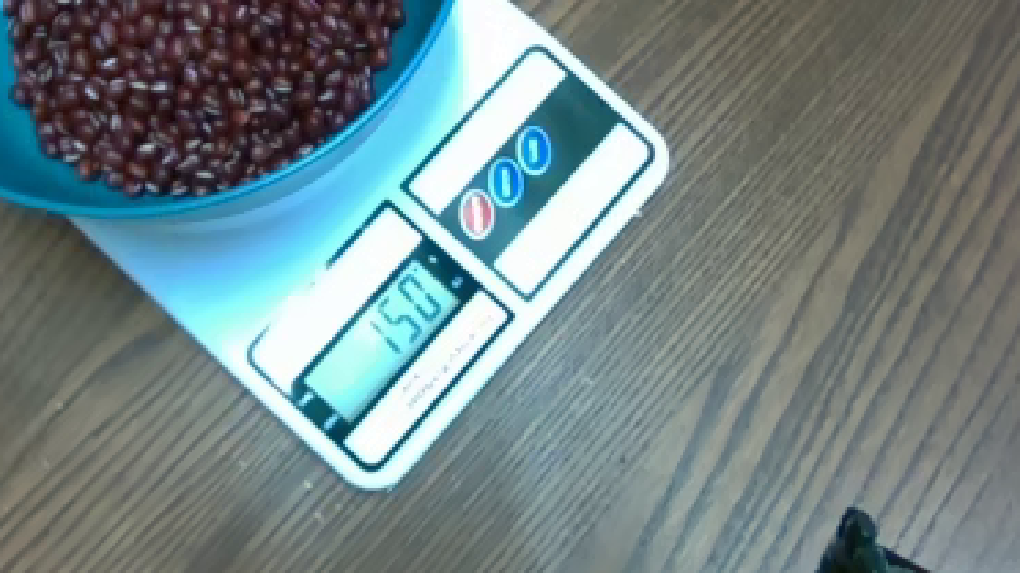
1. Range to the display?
11.1 inches
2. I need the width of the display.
0.8 inches
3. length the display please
2.0 inches
